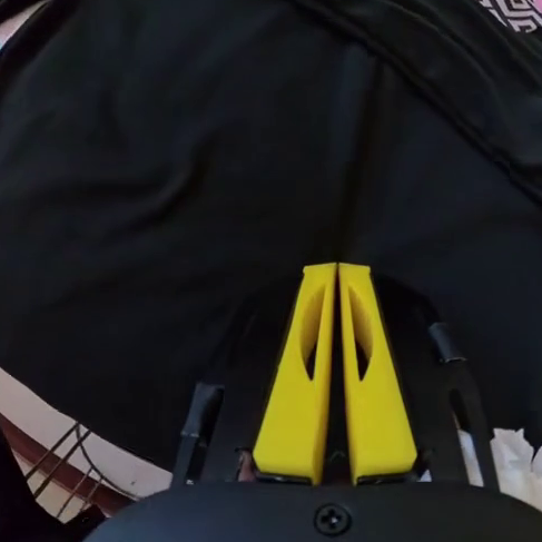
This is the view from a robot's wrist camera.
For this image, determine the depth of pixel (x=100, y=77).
Pixel (x=100, y=77) sits about 6.7 in away.
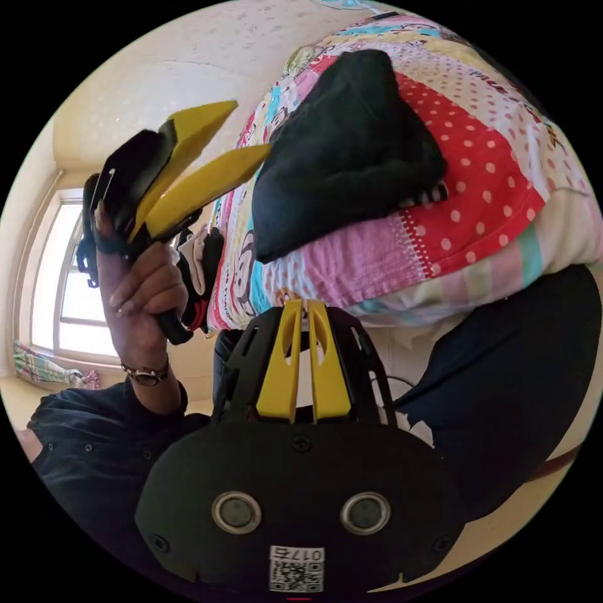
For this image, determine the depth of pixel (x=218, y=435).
Pixel (x=218, y=435) sits about 1.7 in away.
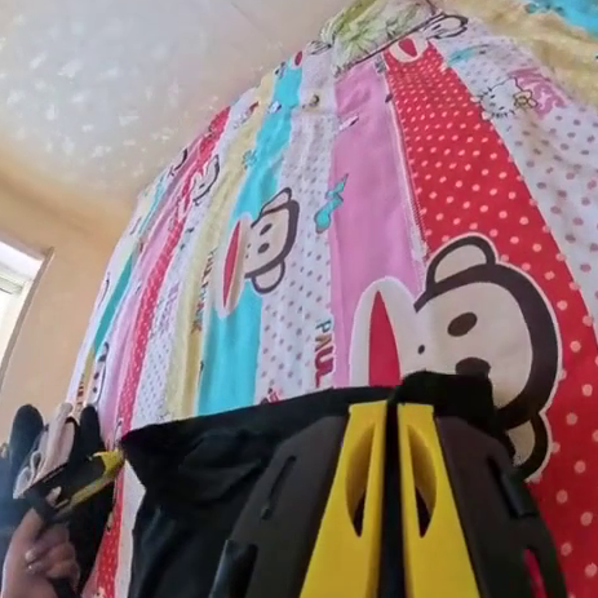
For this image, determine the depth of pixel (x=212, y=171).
Pixel (x=212, y=171) sits about 46.6 in away.
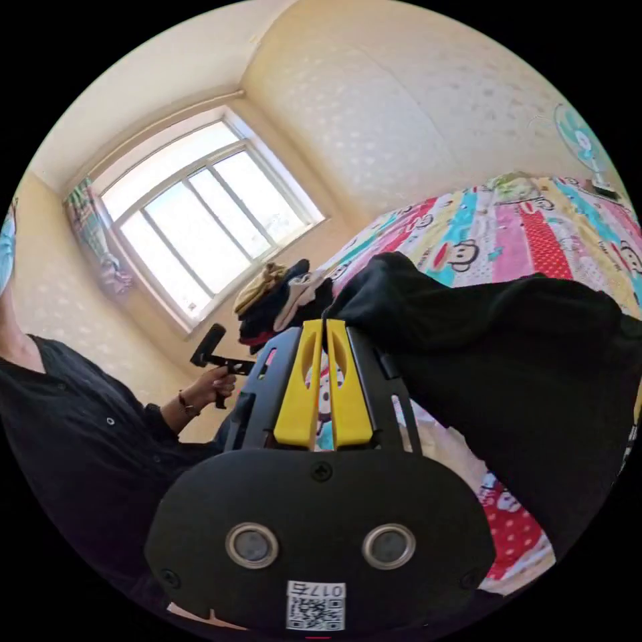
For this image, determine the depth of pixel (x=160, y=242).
Pixel (x=160, y=242) sits about 61.6 in away.
